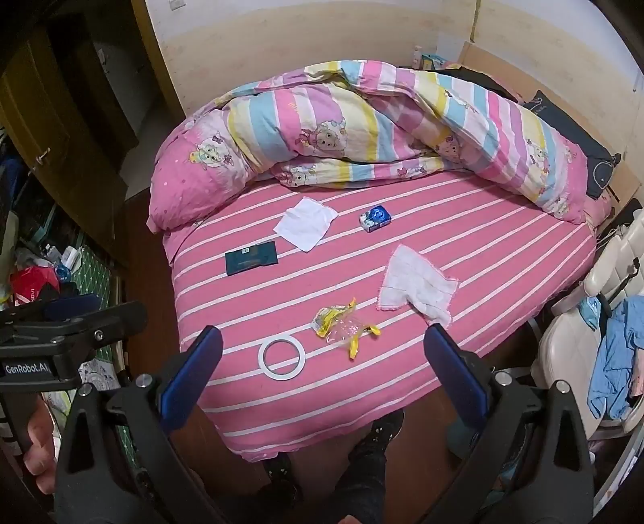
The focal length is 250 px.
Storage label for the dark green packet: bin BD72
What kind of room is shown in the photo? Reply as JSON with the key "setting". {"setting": "bedroom"}
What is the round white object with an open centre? It is a white ring.
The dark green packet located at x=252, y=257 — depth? It's 63.1 cm away.
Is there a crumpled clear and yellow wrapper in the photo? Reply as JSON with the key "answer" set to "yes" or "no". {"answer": "yes"}
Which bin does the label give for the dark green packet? The label gives bin BD72.
